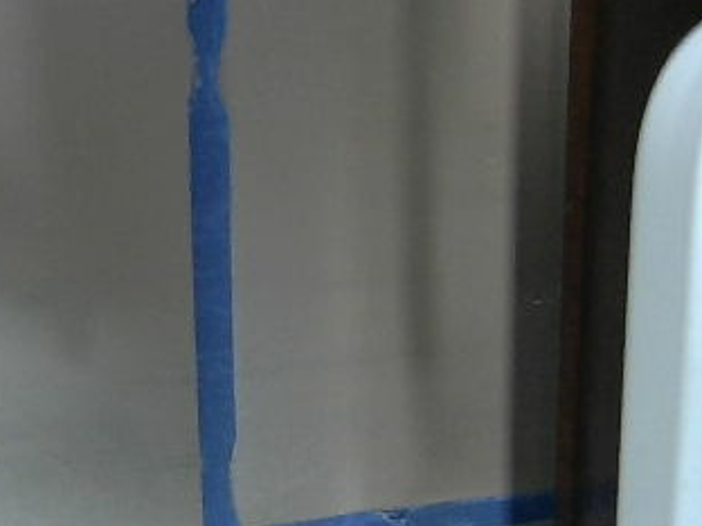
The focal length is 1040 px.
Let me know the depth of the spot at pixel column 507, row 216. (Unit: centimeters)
28.6 centimeters.
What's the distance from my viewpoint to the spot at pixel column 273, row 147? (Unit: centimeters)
26.2 centimeters.
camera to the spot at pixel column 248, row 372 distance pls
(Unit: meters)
0.272 meters.
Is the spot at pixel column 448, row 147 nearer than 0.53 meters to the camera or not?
Yes.
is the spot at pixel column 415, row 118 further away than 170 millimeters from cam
Yes.
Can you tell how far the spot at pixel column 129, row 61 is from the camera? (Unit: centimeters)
24.6 centimeters.
